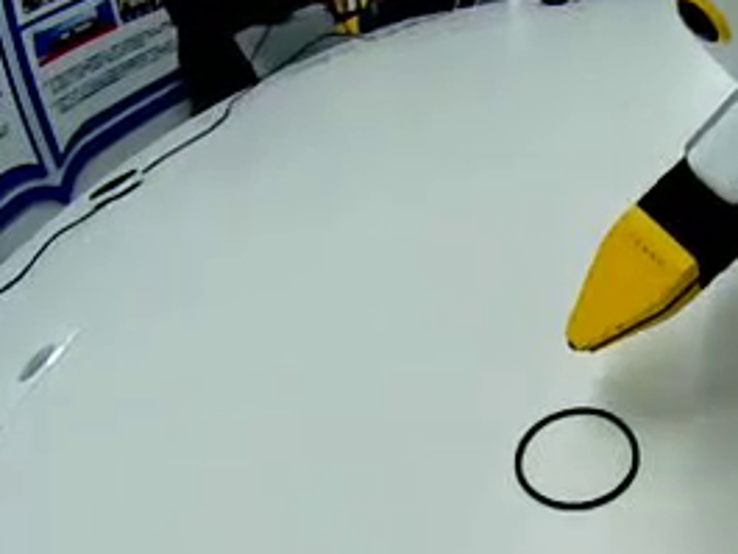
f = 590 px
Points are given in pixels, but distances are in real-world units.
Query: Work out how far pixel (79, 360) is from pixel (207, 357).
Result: Around 6.0 in.
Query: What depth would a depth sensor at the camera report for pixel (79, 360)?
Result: Around 16.1 in.
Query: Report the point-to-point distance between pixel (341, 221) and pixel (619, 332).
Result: Around 10.7 in.
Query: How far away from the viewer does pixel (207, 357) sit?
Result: Around 13.0 in.
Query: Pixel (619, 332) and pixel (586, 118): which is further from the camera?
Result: Pixel (586, 118).
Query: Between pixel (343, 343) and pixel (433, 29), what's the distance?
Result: Around 44.7 in.
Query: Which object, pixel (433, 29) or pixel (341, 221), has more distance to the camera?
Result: Pixel (433, 29).
